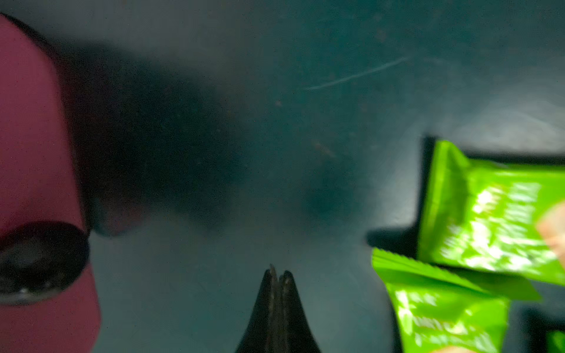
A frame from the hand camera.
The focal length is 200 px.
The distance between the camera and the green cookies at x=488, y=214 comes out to 3.3 in.
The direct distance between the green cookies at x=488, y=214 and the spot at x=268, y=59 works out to 4.7 in.
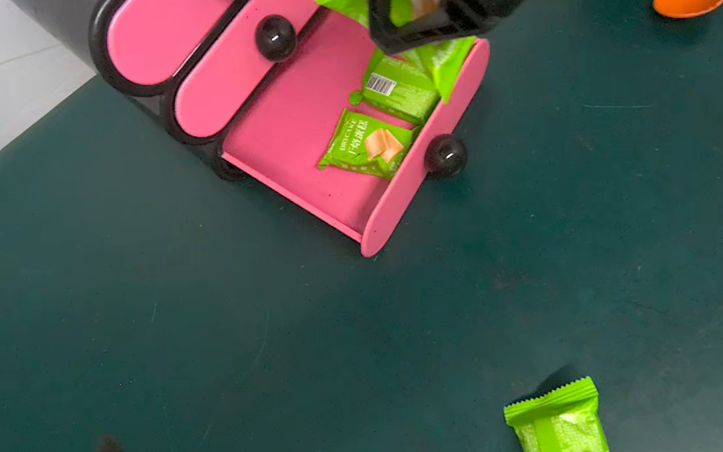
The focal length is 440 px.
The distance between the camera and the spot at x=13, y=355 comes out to 16.1 in.
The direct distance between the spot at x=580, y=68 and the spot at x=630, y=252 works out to 5.4 in.
